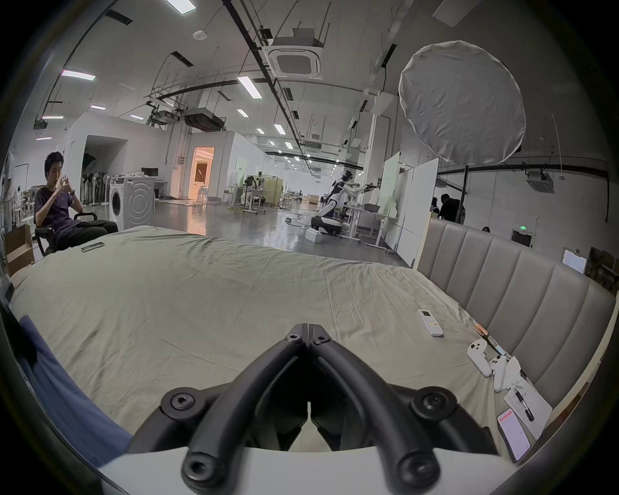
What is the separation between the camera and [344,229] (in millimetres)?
4676

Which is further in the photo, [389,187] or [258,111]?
[258,111]

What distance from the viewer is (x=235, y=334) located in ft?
1.193

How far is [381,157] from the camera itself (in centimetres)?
525.8

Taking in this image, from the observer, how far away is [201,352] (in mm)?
288

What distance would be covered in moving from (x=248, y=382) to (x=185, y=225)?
396.6cm

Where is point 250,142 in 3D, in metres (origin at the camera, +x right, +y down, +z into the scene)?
(-2.507, -4.458, 6.712)

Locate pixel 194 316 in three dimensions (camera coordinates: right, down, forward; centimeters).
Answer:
(-28.6, 17.1, 37.8)

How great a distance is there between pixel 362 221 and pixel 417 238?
9.682ft

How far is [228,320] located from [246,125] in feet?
27.603

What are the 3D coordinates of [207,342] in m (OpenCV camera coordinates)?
(-0.218, 0.202, 0.317)

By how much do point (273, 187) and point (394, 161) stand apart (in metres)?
4.531

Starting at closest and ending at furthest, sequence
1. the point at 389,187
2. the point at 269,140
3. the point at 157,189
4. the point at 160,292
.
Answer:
the point at 160,292 < the point at 389,187 < the point at 157,189 < the point at 269,140

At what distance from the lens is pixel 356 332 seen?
1.466ft

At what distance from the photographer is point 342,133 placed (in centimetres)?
675.0

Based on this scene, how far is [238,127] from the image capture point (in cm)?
634.5

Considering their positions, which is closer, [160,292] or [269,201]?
[160,292]

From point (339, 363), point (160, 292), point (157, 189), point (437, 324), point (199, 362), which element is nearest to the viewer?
point (339, 363)

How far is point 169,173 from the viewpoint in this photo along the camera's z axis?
5434 millimetres

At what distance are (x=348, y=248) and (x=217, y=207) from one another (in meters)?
4.467

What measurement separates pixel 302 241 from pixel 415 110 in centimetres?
271.0

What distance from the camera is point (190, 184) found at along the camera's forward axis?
20.340 ft
